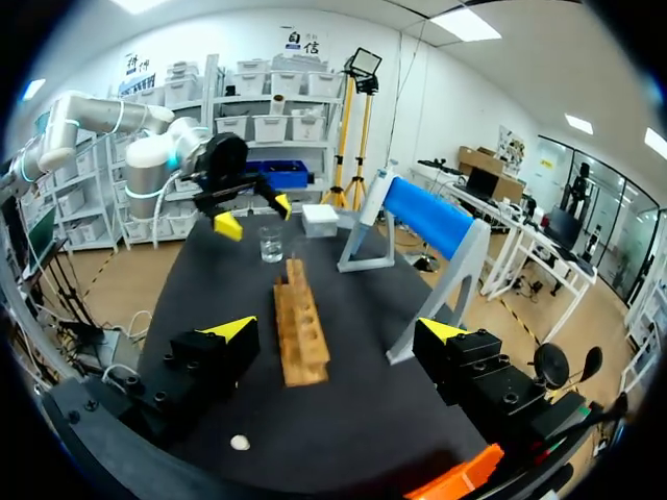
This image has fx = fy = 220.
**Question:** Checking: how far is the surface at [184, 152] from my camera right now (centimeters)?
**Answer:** It's 30.6 centimeters away.

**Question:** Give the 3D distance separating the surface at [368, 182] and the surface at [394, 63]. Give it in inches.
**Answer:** Estimated: 65.0 inches.

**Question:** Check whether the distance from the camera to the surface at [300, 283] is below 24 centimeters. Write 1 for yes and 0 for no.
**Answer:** 0

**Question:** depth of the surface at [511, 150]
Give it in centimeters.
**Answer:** Looks like 312.1 centimeters.

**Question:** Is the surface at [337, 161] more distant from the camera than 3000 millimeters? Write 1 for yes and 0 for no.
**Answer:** 0

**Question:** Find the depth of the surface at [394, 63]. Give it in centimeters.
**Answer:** Around 194.4 centimeters.

